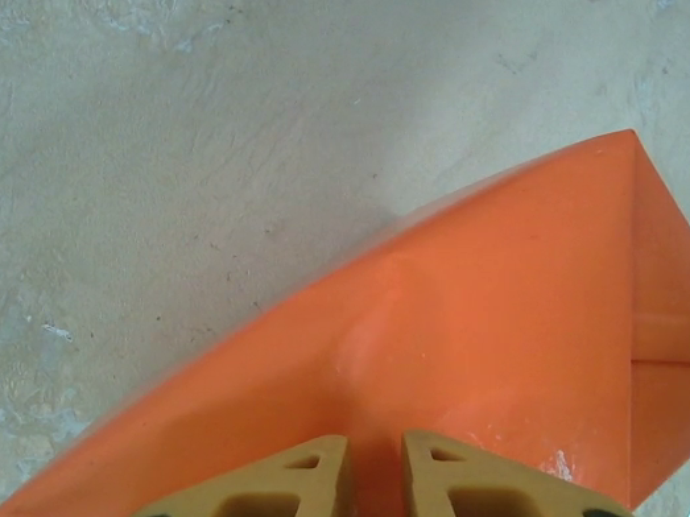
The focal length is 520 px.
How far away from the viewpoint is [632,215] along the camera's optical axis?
0.334ft

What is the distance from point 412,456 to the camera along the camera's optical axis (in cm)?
7.8

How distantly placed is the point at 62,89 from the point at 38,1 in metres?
0.038

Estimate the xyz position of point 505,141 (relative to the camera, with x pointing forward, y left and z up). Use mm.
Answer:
(280, -89, 64)

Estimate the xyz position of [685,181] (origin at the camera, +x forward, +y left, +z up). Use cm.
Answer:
(31.3, -21.5, 4.9)

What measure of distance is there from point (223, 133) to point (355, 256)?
163 mm

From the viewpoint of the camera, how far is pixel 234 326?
23.4cm

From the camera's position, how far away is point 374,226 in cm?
25.5

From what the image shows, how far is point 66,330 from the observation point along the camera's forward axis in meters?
0.216

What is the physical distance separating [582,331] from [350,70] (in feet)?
0.657

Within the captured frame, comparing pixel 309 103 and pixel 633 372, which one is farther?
pixel 309 103

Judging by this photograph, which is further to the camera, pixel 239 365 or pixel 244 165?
pixel 244 165

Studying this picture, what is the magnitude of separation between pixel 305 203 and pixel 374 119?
57 millimetres

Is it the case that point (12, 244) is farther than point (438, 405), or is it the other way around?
point (12, 244)

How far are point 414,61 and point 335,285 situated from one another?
0.209 meters

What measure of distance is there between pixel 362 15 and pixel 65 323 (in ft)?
0.661

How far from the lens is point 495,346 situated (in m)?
0.094

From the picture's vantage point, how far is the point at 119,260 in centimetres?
22.3

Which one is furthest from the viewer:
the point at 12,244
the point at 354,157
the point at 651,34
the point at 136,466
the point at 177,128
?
the point at 651,34

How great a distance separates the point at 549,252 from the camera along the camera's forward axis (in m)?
0.098

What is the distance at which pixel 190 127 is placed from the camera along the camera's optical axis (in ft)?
0.774

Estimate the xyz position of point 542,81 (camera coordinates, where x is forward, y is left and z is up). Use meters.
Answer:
(0.290, -0.113, 0.102)

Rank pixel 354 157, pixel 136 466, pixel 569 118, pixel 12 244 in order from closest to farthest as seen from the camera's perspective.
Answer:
pixel 136 466
pixel 12 244
pixel 354 157
pixel 569 118
